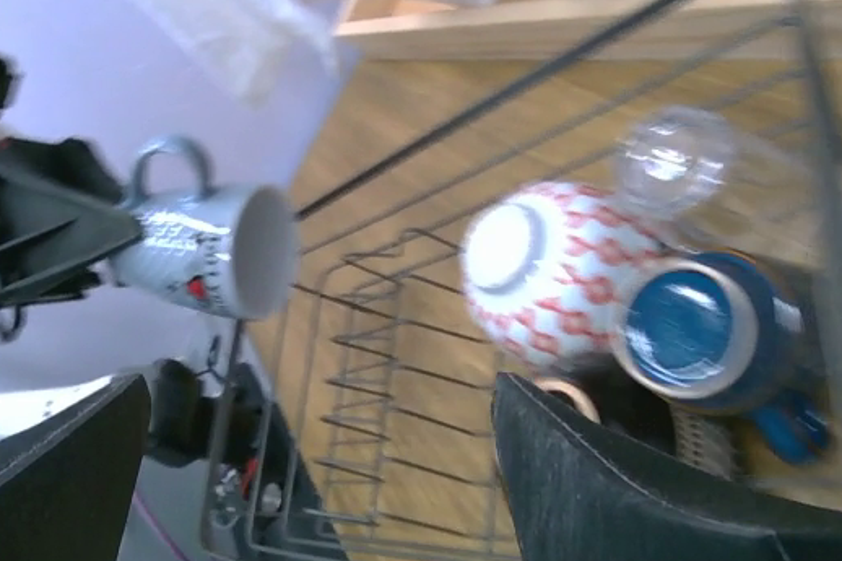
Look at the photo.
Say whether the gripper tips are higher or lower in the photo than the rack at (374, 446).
higher
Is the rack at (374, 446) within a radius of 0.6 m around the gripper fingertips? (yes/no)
yes
